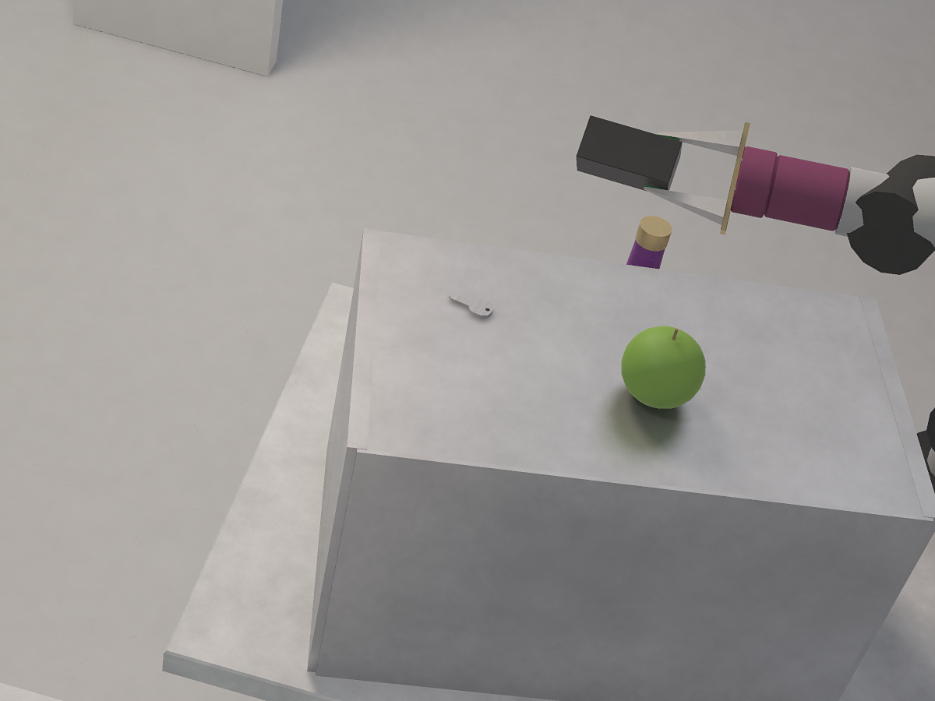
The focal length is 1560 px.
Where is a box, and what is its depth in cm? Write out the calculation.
Pixel: (627, 155)
Edge pixels: (581, 142), (676, 169)
Apparent size = √((676 − 581)² + (169 − 142)²) = 99 px
Physical size ≈ 10.6 cm
Depth = focal length × physical size / apparent size = 1560 × 10.6 / 99 = 167.0 cm
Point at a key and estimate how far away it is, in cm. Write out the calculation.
Pixel: (474, 306)
Edge pixels: (450, 293), (491, 313)
Apparent size = √((491 − 450)² + (313 − 293)²) = 46 px
Physical size ≈ 3.9 cm
Depth = focal length × physical size / apparent size = 1560 × 3.9 / 46 = 132.3 cm
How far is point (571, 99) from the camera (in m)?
3.644
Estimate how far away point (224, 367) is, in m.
2.787
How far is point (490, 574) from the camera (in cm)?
126.8
